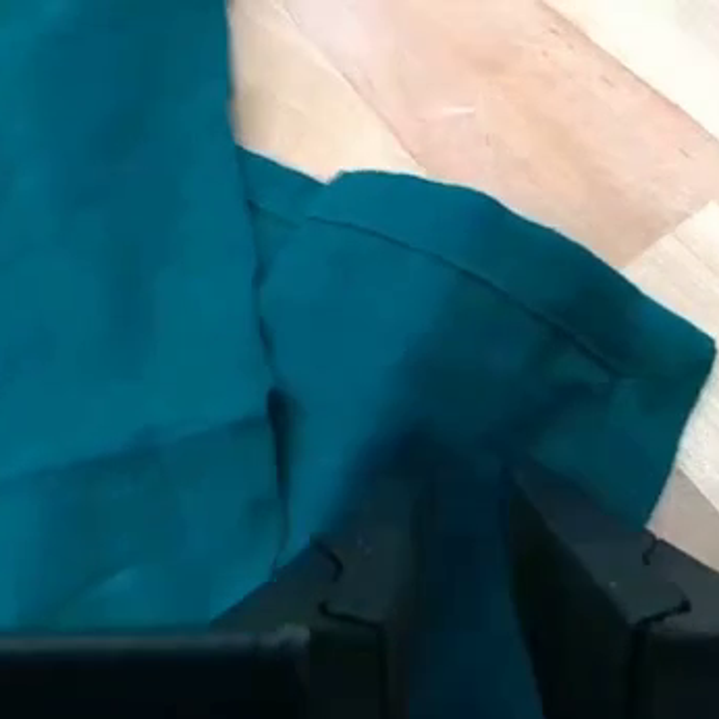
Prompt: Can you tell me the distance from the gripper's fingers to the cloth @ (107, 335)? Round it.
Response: 0.09 m.

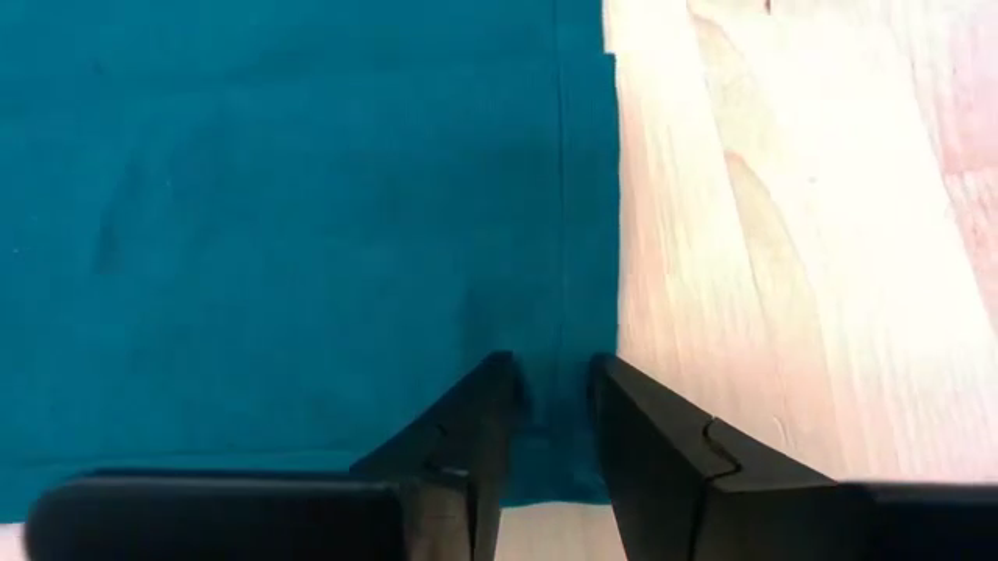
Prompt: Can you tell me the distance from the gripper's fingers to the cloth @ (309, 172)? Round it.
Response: 0.07 m.

